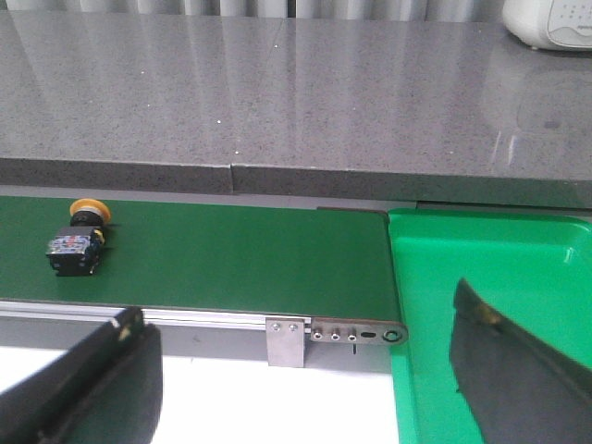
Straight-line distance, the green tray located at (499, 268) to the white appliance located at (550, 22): 19.9 in.
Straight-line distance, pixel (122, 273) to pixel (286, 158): 8.8 in.
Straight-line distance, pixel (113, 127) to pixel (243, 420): 16.1 in.
